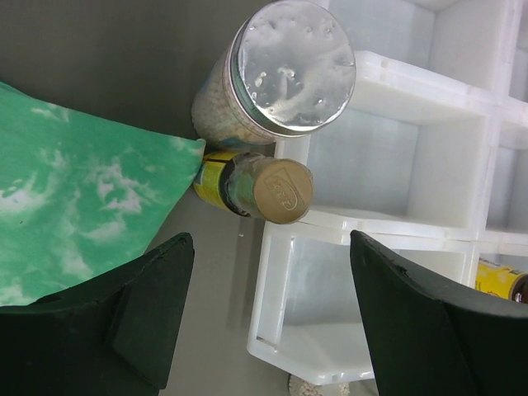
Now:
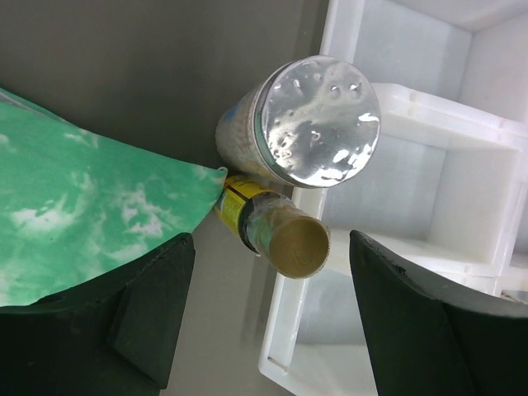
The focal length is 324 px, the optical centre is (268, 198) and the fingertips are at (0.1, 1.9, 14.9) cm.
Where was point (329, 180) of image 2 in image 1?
[308, 123]
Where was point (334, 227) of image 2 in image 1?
[316, 201]
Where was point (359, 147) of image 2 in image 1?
[335, 91]
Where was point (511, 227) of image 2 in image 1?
[484, 190]
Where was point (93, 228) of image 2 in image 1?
[67, 207]
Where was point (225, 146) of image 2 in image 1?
[202, 117]
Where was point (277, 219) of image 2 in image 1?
[259, 167]
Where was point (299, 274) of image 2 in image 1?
[285, 219]
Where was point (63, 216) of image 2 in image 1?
[34, 196]
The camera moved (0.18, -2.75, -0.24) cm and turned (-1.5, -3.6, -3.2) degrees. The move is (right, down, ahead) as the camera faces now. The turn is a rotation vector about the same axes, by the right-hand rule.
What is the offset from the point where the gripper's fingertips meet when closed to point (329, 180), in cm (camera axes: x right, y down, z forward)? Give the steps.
In image 1: (308, 123)
Lens distortion: small
With the camera's turn undone = (308, 123) rotated by (1.5, 3.6, 3.2) degrees = (334, 116)
Disparity in y = 116 - 180 = -64 px
Pixels from centre = 116 - 198 = -82 px
Depth = (focal length * move down - pixels from centre * move ahead) / disparity = (324 * (-2.75) - (-82) * (-0.24)) / (-64) = (-891 - 19.68) / (-64) = -910.68 / (-64) = 14.2 cm
Right of the camera = (x - centre x) * depth / focal length = (329 - 268) * 14.2 / 324 = 2.7 cm
Down from the camera = (y - centre y) * depth / focal length = (180 - 198) * 14.2 / 324 = -0.8 cm
From the fingertips = (right, down, depth) - fingertips = (2.7, -0.8, 14.2) - (0.1, 1.9, 14.9) = (2.6, -2.7, -0.7) cm
If I closed now, would that point be between the fingertips? no
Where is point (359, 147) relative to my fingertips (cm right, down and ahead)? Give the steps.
In image 1: (335, 91)
Lens distortion: small
With the camera's turn undone = (335, 91) rotated by (1.5, 3.6, 3.2) degrees = (364, 84)
Disparity in y = 84 - 147 = -63 px
Pixels from centre = 84 - 198 = -114 px
Depth = (focal length * move down - pixels from centre * move ahead) / disparity = (324 * (-2.75) - (-114) * (-0.24)) / (-63) = (-891 - 27.36) / (-63) = -918.36 / (-63) = 14.6 cm
Right of the camera = (x - centre x) * depth / focal length = (359 - 268) * 14.6 / 324 = 4.1 cm
Down from the camera = (y - centre y) * depth / focal length = (147 - 198) * 14.6 / 324 = -2.3 cm
From the fingertips = (right, down, depth) - fingertips = (4.1, -2.3, 14.6) - (0.1, 1.9, 14.9) = (4.0, -4.2, -0.3) cm
If I closed now, would that point be between the fingertips? no
